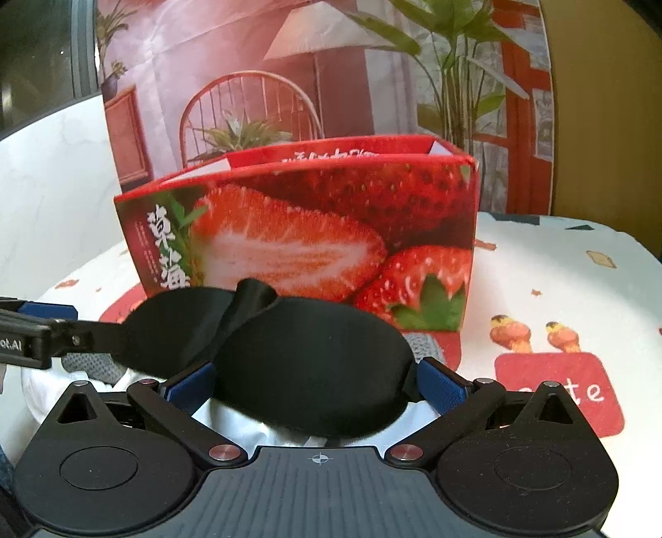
Which is closer: point 385,161, point 560,283? Use a full sentence. -> Of point 385,161 and point 560,283, nearest the camera position is point 385,161.
What's the 3D distance point 419,270 to point 153,48? Use a full sentence. -> Taking depth into account, point 419,270 and point 153,48 are 36.5 inches apart.
Find the depth of point 421,66. Use a full sentence. -> The camera is separated from point 421,66 by 18.4 inches.
If you stretched a string from point 385,161 straight to point 560,283, how long would it be? Use a full sentence. -> The vector from point 385,161 to point 560,283 has a length of 9.3 inches.
point 466,418 further from lens than point 368,45
Reply YES or NO. -> NO.
